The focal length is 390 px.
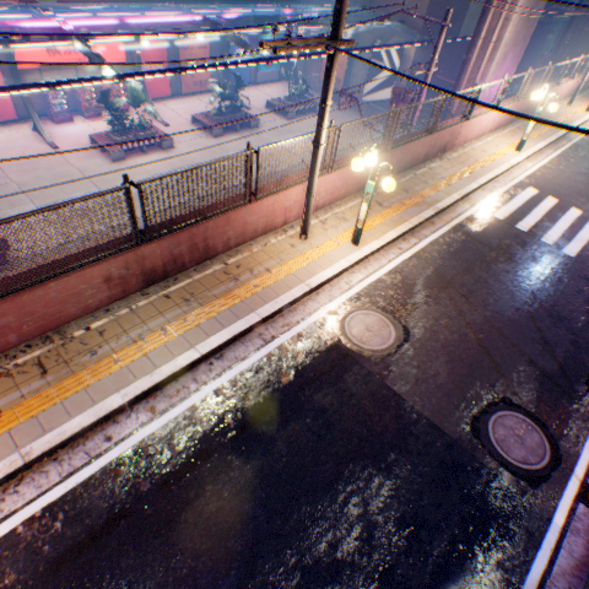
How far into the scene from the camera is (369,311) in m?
8.41

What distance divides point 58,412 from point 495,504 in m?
6.63

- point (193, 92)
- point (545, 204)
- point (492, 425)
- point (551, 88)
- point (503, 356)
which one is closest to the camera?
point (492, 425)

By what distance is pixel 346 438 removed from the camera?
246 inches

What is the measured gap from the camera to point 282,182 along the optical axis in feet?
31.0

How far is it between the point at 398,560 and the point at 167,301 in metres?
5.71

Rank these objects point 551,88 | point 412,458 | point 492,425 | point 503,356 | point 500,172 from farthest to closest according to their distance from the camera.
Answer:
point 551,88, point 500,172, point 503,356, point 492,425, point 412,458

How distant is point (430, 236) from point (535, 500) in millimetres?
6875

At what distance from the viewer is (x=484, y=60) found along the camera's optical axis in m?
17.1

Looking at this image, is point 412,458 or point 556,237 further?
point 556,237

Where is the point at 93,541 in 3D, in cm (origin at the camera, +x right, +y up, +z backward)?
(-249, -308, -492)

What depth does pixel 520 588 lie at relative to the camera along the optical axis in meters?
5.01

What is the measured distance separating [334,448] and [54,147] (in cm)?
2461

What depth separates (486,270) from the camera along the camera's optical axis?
9976mm

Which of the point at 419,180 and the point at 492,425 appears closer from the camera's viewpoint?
the point at 492,425

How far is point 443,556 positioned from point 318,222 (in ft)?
24.7

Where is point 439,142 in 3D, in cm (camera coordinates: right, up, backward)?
(509, 527, -1362)

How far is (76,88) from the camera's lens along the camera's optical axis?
2531 cm

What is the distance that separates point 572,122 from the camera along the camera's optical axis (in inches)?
770

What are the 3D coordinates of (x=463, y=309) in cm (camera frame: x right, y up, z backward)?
(385, -36, -879)

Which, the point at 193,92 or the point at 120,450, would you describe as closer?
the point at 120,450

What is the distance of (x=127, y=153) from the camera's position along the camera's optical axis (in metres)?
23.9

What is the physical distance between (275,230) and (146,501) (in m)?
6.37
